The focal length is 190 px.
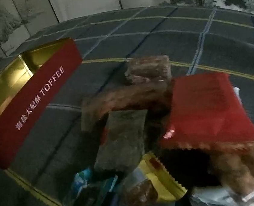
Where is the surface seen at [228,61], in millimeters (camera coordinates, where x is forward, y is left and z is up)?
(231, -140, 67)

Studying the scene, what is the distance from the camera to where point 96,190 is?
126 mm

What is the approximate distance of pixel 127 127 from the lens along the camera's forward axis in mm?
152

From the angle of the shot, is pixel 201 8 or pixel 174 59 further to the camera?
pixel 201 8

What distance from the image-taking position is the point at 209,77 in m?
0.164

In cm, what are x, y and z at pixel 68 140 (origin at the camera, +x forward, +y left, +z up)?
(19.5, 6.5, -3.8)

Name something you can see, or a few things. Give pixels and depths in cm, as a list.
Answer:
- dark packet (122, 142): 14.2 cm
- yellow packet (149, 190): 10.1 cm
- red packet (207, 112): 11.5 cm

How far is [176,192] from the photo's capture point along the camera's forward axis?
0.318ft

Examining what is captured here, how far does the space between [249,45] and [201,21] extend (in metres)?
0.154

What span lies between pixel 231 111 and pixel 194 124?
2.8 centimetres

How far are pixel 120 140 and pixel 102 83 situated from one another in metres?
0.130

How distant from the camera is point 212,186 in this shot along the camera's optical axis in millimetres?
107

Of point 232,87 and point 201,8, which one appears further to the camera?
point 201,8

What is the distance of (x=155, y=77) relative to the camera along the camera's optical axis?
0.216m

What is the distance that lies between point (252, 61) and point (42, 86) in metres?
0.302

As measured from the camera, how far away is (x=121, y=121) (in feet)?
0.522

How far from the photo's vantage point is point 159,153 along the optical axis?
0.508 ft

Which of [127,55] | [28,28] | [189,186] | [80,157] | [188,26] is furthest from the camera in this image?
[28,28]
